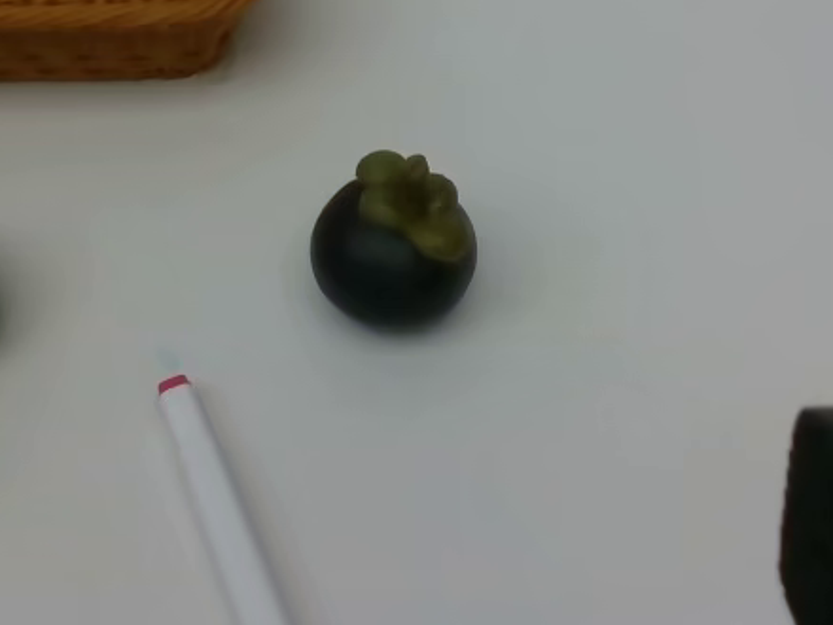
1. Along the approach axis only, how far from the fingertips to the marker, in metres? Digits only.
0.214
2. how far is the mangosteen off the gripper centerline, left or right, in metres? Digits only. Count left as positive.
-0.024
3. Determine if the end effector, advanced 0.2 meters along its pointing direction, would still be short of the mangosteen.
yes
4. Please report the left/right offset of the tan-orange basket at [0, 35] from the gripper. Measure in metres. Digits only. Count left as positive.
0.141
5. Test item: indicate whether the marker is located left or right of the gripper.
left
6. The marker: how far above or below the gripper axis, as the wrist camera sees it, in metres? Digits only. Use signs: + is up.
-0.169
